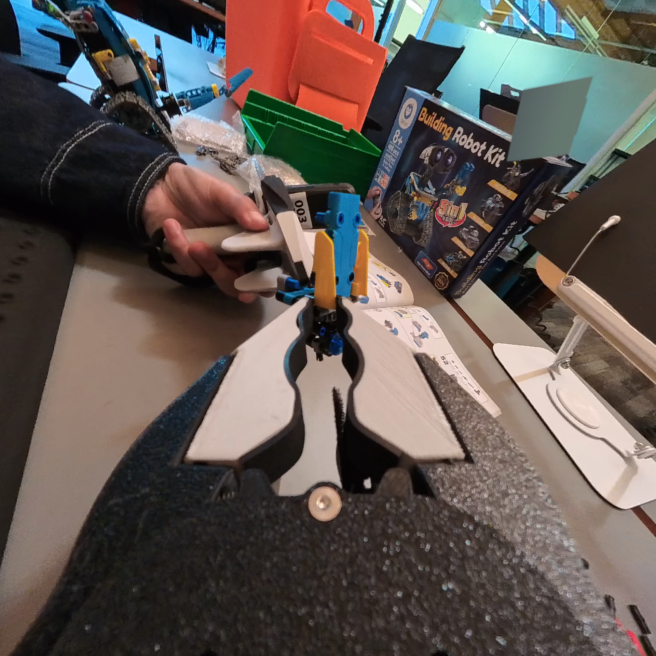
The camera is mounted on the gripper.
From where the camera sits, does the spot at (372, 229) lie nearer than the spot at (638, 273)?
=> nope
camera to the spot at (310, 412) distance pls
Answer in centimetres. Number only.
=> 24.1
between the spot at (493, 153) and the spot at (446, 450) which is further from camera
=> spot at (493, 153)
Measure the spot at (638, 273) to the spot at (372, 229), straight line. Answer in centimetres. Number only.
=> 40.4
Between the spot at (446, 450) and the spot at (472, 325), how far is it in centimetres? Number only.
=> 44.7
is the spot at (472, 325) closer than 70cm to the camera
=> yep
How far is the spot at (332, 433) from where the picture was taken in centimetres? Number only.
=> 23.5
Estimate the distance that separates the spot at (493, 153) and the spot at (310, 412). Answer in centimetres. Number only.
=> 42.5
